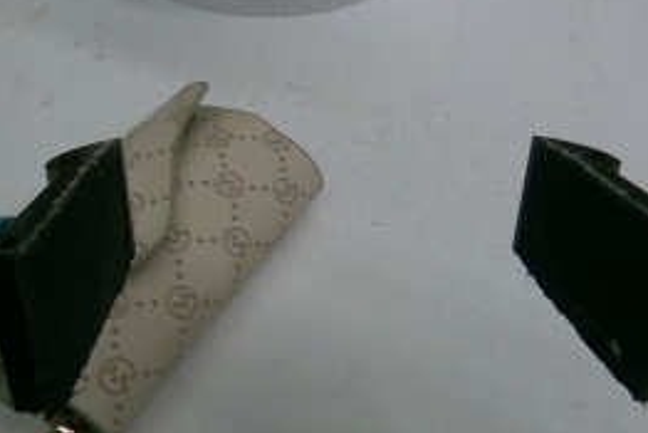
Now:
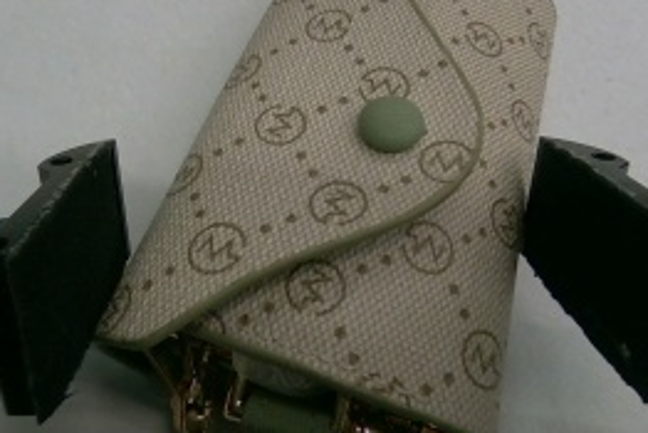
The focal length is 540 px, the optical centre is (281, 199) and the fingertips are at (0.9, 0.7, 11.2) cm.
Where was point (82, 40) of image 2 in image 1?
[25, 140]
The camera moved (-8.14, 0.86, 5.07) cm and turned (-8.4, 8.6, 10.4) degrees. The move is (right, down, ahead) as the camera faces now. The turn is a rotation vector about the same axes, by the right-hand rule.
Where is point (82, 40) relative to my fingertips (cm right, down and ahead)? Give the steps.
In image 1: (25, 140)
Lens distortion: small
With the camera's turn undone = (25, 140) rotated by (8.4, -8.6, -10.4) degrees = (-105, 110)
Disparity in x = -105 − 82 = -187 px
Pixels from centre = -105 − 281 = -386 px
Depth = (focal length × move right − pixels from centre × move ahead) / disparity = (540 × (-8.14) − (-386) × 5.07) / (-187) = (-4395.6 − (-1957.02)) / (-187) = -2438.58 / (-187) = 13.0 cm
Right of the camera = (x − centre x) × depth / focal length = (82 − 281) × 13.0 / 540 = -4.8 cm
Down from the camera = (y − centre y) × depth / focal length = (40 − 199) × 13.0 / 540 = -3.8 cm
From the fingertips = (right, down, depth) − fingertips = (-4.8, -3.8, 13.0) − (0.9, 0.7, 11.2) = (-5.7, -4.5, 1.8) cm
Between the fingers? no
